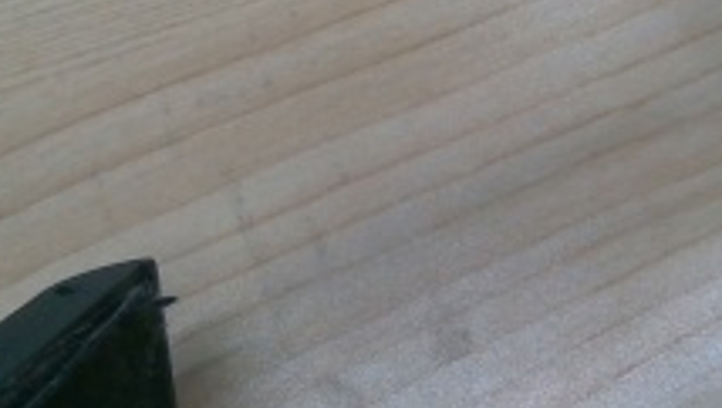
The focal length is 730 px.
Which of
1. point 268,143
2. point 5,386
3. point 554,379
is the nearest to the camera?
point 5,386

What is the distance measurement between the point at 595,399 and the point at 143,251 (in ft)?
0.221

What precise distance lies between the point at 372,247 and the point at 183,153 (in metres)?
0.034

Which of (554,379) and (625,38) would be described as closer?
(554,379)

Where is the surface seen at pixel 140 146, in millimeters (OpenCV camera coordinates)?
(-34, -9, 120)

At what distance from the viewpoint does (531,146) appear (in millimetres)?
112

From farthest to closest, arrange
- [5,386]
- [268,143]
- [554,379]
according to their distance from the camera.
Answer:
[268,143] → [554,379] → [5,386]

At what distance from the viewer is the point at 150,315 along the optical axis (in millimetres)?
83

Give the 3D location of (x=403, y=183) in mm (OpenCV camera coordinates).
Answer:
(7, -3, 112)

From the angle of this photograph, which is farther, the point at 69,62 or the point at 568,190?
the point at 69,62

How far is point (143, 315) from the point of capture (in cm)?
8.2

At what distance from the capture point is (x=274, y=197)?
0.370 feet

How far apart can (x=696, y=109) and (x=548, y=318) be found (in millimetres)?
44

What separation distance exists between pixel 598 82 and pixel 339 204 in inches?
1.84

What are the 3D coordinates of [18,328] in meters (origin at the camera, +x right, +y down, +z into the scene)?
(-0.032, 0.012, 0.072)

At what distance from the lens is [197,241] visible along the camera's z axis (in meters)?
0.111

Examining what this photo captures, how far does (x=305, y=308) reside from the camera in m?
0.103

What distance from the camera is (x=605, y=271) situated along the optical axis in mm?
101

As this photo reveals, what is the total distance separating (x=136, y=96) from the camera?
12.5cm

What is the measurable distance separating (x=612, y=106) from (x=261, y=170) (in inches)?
2.21

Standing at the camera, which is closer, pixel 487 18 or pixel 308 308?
pixel 308 308

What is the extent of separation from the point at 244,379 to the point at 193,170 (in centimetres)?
3.5

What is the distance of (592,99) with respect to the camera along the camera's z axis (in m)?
0.115
